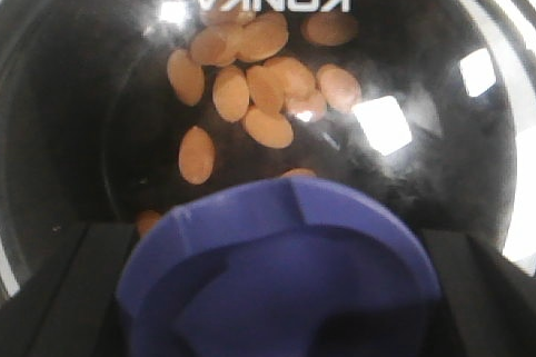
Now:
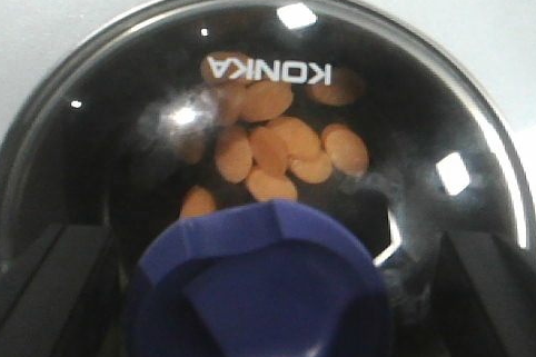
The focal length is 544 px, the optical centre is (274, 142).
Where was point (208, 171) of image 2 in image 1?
[205, 111]
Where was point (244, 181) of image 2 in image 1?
[241, 120]
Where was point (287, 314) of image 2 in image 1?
moved
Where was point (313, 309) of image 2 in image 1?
moved
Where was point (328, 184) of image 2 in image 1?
[322, 120]
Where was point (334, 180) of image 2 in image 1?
[327, 117]
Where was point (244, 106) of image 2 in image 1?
[241, 46]
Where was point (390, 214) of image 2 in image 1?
moved
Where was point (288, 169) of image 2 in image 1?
[284, 107]
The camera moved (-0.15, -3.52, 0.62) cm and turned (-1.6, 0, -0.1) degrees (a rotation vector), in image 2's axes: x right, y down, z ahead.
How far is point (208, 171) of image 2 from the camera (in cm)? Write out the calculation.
Same point in image 1: (205, 111)
Lens distortion: small
Without the rotation = (205, 111) rotated by (1.6, 0, 0.1) degrees = (205, 96)
Shift in y = 96 − 171 = -75 px
Pixels from centre = 96 − 142 = -46 px
Depth = (focal length × move down − pixels from centre × move ahead) ÷ shift = (544 × (-3.52) − (-46) × 0.62) ÷ (-75) = (-1914.88 − (-28.52)) ÷ (-75) = -1886.36 ÷ (-75) = 25.2 cm
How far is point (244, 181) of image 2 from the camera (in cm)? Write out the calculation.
Same point in image 1: (241, 120)
Lens distortion: small
Without the rotation = (241, 120) rotated by (1.6, 0, 0.1) degrees = (241, 105)
Shift in y = 105 − 181 = -76 px
Pixels from centre = 105 − 142 = -37 px
Depth = (focal length × move down − pixels from centre × move ahead) ÷ shift = (544 × (-3.52) − (-37) × 0.62) ÷ (-76) = (-1914.88 − (-22.94)) ÷ (-76) = -1891.94 ÷ (-76) = 24.9 cm
